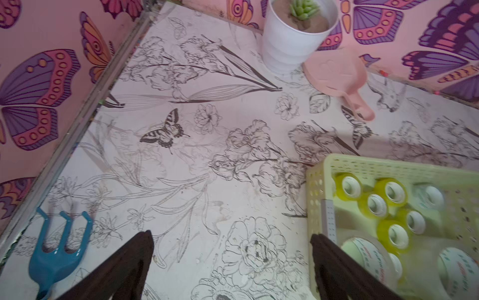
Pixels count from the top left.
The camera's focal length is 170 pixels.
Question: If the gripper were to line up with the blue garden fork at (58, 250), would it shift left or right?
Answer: Hmm, left.

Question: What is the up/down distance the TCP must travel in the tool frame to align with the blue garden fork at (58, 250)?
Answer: Target offset 156 millimeters down.

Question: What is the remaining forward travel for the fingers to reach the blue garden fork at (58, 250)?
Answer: Roughly 97 millimeters.

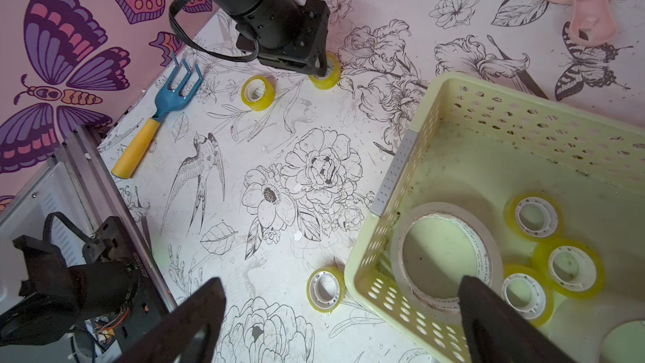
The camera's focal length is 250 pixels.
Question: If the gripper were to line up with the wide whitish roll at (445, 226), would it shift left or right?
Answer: Hmm, right.

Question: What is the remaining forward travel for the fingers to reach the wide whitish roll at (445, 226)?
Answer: Roughly 150 millimeters.

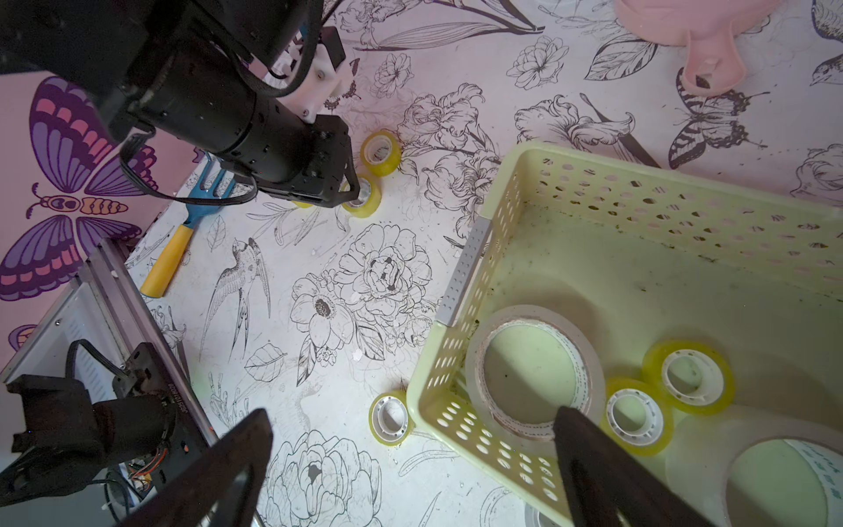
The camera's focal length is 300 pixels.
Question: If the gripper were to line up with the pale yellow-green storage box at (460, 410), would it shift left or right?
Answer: Hmm, right.

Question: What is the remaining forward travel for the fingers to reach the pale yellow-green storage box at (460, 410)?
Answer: Roughly 105 millimeters.

